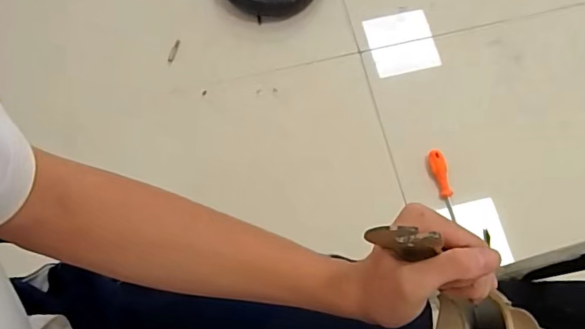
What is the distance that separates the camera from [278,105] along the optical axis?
119.0 cm

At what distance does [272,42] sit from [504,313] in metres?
0.972

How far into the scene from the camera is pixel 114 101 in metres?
1.213

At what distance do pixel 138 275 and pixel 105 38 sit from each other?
3.314 feet

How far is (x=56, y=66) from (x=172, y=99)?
28.3 cm

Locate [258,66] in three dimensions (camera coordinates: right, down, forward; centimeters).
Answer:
(-7.7, -23.1, 121.4)

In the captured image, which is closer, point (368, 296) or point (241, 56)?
point (368, 296)

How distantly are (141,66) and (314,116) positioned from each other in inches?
16.81

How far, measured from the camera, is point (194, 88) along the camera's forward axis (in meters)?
1.206

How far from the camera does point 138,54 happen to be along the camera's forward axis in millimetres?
1233

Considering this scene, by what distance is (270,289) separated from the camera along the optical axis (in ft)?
1.197

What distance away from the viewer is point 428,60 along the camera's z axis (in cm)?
118.0

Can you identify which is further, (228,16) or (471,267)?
(228,16)

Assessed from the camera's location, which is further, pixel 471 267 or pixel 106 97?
pixel 106 97

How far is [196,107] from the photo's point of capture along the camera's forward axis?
1204 mm

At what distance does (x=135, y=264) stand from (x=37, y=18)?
3.753ft

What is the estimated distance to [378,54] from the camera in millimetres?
1214

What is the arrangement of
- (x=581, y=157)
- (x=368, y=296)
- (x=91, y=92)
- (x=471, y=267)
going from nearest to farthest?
(x=471, y=267) < (x=368, y=296) < (x=581, y=157) < (x=91, y=92)

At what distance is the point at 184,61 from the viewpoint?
1.226 metres

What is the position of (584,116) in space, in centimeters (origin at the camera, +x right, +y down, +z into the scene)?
(64.9, -10.7, 108.5)

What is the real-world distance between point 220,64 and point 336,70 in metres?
0.275

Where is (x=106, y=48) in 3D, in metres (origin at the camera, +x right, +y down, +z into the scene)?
(-0.439, -0.273, 1.241)

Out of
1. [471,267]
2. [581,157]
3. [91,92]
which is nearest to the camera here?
[471,267]
